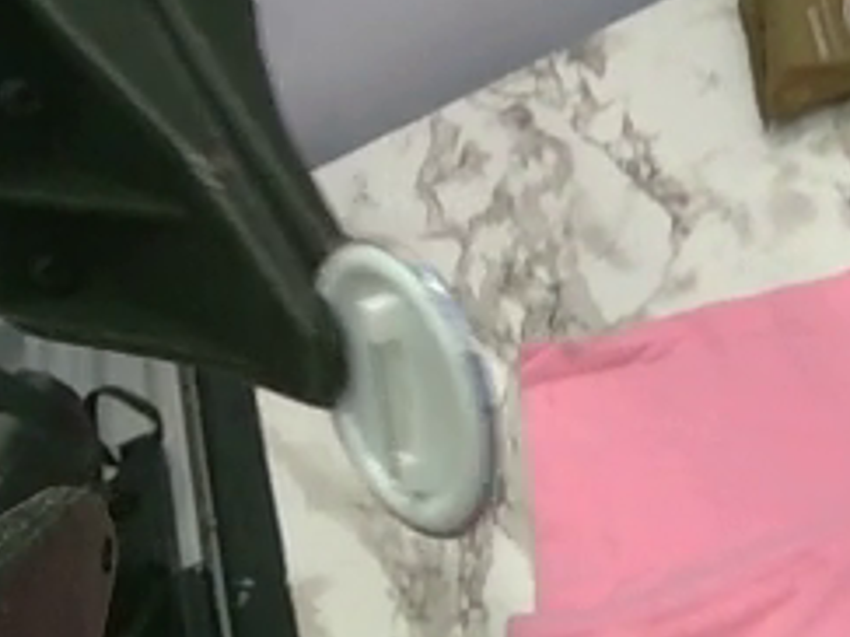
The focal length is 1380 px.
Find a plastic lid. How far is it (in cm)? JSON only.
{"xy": [414, 418], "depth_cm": 18.4}
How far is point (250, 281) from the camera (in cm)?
20.0
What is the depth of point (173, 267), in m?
0.217
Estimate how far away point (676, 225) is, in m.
0.657
